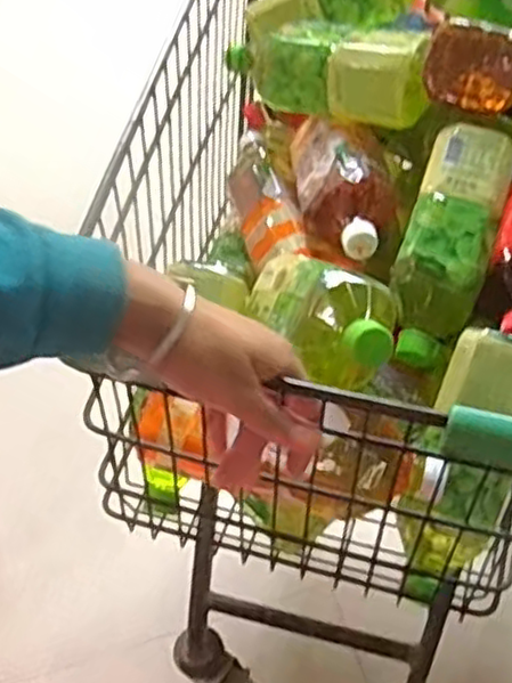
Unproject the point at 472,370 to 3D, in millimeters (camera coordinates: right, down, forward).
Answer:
(164, 22, 578)

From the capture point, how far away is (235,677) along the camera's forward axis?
1.012 meters

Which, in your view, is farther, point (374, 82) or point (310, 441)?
point (374, 82)

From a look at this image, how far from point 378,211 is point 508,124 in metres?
0.171

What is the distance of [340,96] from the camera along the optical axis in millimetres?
745

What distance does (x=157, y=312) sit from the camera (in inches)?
15.99

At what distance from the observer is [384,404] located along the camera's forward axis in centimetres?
43.6

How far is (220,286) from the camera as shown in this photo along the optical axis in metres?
0.669

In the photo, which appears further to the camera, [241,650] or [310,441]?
[241,650]

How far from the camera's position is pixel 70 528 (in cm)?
121.5

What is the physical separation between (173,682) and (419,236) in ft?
2.386

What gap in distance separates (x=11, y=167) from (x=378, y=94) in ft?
5.954

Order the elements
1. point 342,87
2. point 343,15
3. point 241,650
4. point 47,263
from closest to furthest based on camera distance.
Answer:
point 47,263
point 342,87
point 343,15
point 241,650

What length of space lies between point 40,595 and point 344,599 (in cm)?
46.2

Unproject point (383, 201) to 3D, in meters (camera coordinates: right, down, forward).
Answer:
(0.121, -0.133, 0.725)

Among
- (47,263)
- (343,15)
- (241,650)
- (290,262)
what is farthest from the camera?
(241,650)

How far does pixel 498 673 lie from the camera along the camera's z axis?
1176 millimetres

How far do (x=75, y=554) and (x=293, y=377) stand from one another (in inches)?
33.48

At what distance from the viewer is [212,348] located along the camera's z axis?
0.415 meters

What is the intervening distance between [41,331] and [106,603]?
33.27 inches

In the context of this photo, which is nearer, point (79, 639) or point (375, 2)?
point (375, 2)

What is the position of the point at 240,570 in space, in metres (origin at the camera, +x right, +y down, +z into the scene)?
(-0.022, 0.316, 1.052)

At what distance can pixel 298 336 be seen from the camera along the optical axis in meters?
0.578
